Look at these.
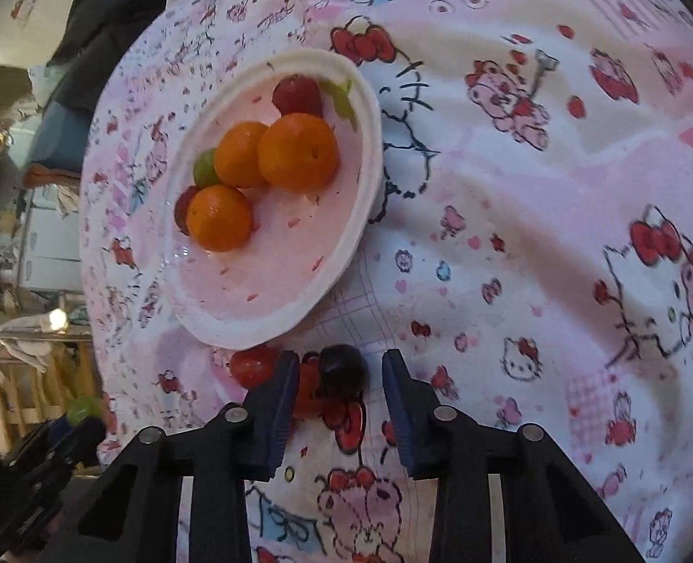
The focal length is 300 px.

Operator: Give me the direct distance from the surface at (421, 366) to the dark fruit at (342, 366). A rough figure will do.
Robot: 3 cm
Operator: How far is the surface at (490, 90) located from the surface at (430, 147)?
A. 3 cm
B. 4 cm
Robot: B
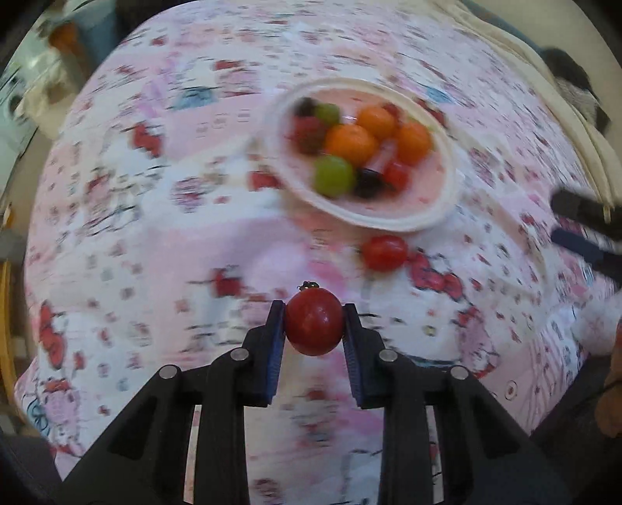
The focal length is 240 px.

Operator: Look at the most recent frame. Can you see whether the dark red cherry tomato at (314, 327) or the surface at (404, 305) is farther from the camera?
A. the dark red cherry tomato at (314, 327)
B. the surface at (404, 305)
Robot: B
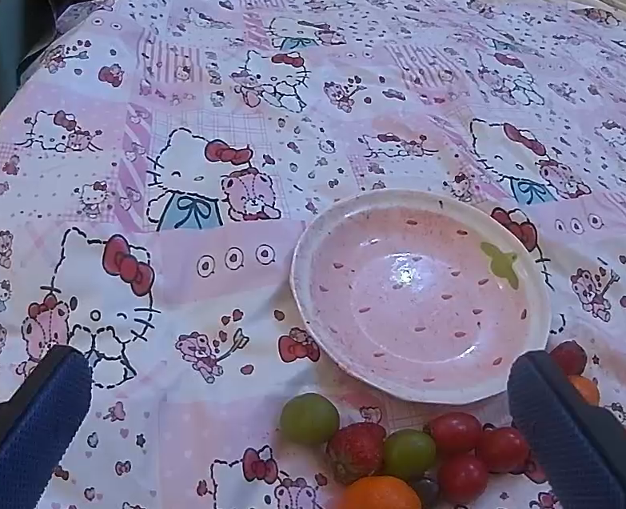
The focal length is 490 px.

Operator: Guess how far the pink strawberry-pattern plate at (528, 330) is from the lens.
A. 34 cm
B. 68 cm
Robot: A
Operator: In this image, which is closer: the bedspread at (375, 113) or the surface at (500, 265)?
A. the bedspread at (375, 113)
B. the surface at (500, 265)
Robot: B
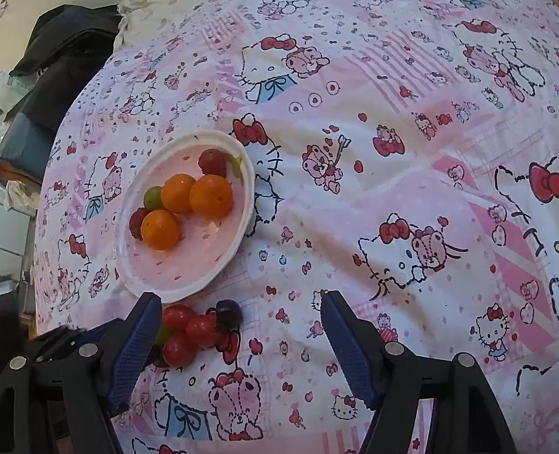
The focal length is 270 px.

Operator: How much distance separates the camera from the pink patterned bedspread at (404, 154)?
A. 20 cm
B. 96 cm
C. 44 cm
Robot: A
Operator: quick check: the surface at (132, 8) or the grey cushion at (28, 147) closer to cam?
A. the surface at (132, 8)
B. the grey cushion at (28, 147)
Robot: B
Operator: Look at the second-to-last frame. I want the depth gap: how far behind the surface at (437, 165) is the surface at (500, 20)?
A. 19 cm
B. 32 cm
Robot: B
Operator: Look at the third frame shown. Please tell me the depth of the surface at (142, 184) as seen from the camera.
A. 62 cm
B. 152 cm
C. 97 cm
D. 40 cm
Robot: D
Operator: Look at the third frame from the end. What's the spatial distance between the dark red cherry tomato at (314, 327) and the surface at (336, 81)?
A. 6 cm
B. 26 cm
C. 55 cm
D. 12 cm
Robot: B
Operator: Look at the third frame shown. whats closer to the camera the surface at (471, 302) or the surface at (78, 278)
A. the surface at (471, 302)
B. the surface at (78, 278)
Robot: B
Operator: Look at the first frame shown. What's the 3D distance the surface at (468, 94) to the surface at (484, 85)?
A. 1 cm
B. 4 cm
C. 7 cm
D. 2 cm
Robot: A
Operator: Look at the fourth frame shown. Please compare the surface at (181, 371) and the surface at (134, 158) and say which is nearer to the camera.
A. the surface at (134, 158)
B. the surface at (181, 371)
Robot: B
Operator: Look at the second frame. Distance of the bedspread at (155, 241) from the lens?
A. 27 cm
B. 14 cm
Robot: B
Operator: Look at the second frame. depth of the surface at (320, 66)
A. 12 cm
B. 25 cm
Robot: B
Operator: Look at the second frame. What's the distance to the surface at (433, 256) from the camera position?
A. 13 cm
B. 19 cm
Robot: B
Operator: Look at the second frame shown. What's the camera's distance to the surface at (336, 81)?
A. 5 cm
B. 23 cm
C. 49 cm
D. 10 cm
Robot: B
